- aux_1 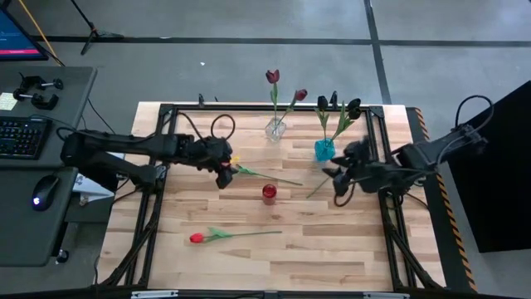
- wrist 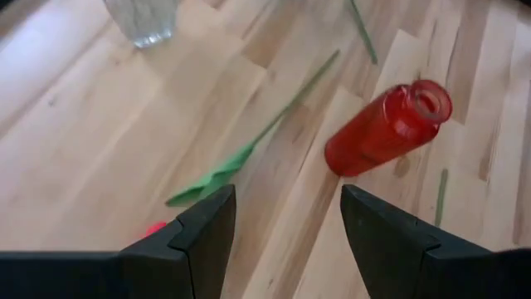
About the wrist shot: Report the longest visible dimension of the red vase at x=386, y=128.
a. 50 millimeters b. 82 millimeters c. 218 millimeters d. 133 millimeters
d
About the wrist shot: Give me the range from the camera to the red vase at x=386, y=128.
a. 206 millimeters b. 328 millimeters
a
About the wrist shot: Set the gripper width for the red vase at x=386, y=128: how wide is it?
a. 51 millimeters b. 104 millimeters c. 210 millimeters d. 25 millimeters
a
